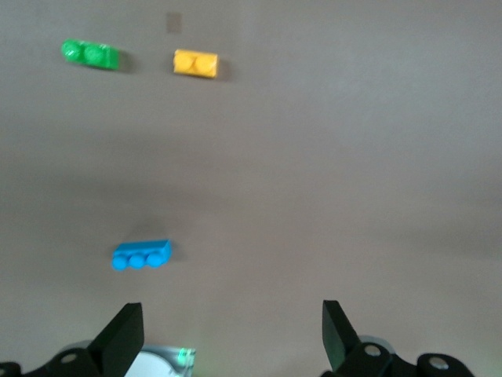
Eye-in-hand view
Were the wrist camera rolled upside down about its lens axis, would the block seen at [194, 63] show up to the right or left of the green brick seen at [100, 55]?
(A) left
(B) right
(A)
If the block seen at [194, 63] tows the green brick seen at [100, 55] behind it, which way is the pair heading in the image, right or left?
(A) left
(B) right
(B)
